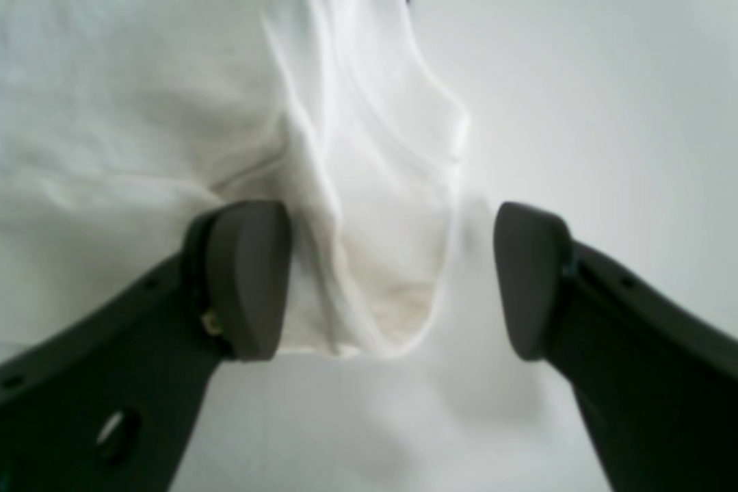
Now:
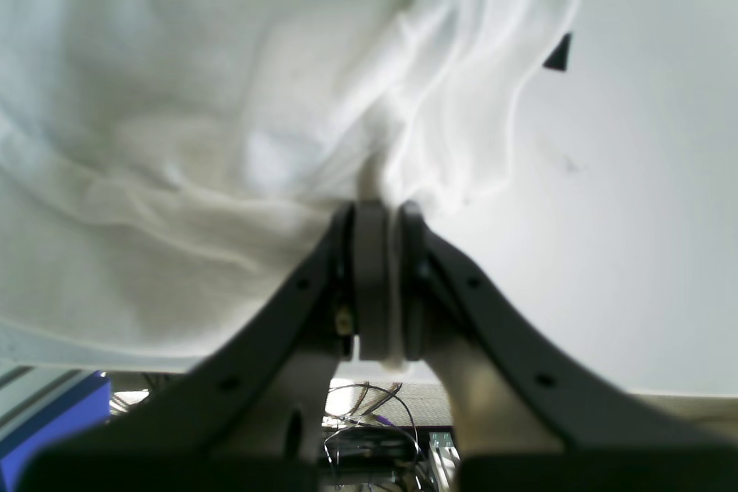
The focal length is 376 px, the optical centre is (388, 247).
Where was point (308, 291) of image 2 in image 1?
on the gripper
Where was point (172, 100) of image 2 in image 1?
out of view
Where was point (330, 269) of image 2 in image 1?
on the gripper
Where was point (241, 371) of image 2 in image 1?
on the gripper
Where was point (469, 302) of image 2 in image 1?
on the gripper
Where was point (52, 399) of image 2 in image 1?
out of view
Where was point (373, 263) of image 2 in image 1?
moved
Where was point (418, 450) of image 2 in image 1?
out of view
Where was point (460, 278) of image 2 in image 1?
on the gripper
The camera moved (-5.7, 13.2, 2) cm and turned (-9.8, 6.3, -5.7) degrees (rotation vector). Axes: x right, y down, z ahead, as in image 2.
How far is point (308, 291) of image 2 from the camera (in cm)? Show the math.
Same point in image 1: it moves with the camera, so can't triangulate
Depth ≈ 8.2 cm
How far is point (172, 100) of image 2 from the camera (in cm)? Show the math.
Same point in image 1: out of view, so can't triangulate
Depth ≈ 12.5 cm
